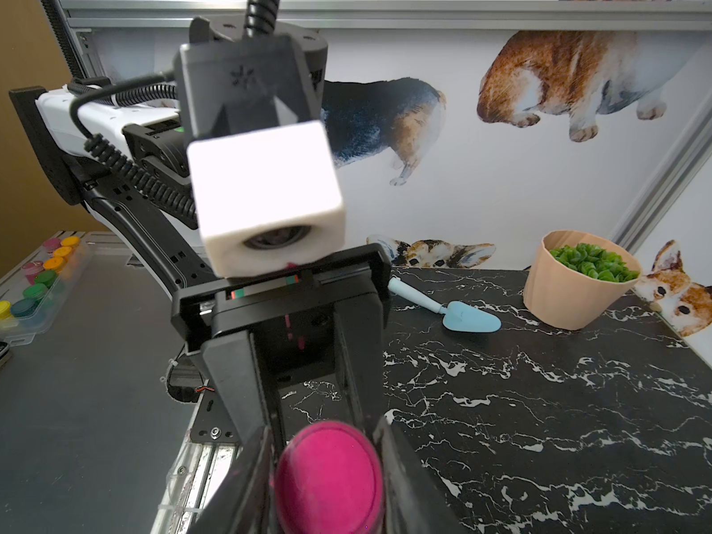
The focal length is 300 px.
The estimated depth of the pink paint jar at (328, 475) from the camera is 0.071 metres.
